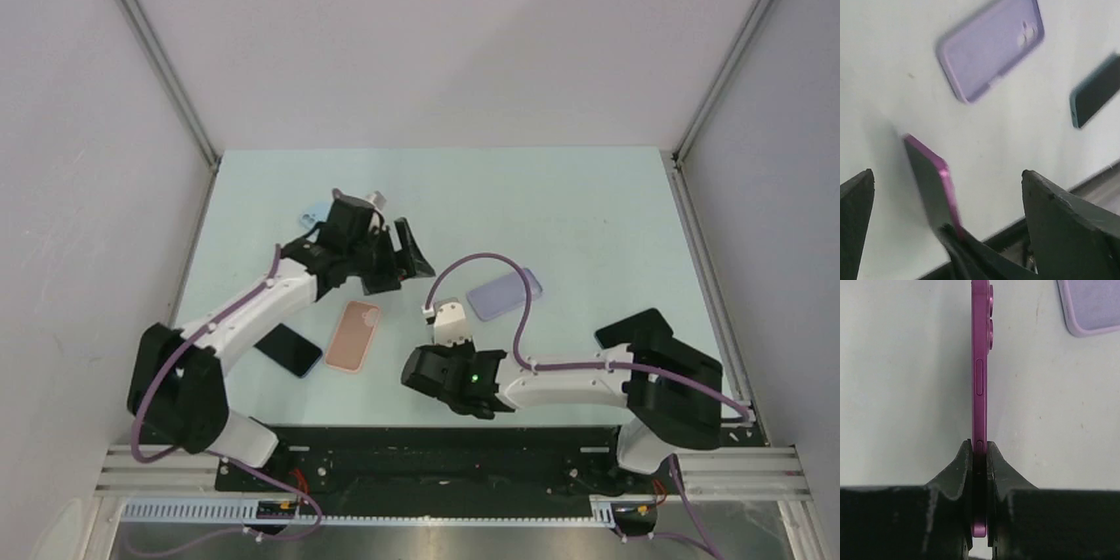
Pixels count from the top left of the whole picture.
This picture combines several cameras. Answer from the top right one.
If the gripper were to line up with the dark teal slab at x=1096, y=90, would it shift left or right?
right

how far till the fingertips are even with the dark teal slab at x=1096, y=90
29.9 centimetres

